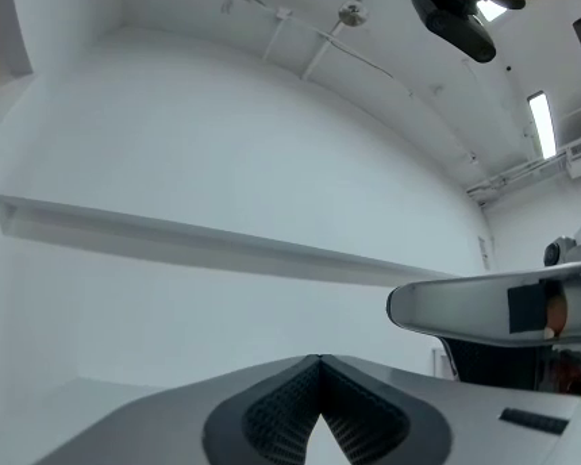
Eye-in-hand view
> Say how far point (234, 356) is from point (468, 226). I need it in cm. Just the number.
328.6
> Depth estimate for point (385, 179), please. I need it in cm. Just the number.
165.5
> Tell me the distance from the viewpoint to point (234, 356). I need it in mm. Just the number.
895
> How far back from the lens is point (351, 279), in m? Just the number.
1.347
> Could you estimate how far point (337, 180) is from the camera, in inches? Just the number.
54.0
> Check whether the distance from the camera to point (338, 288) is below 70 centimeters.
no
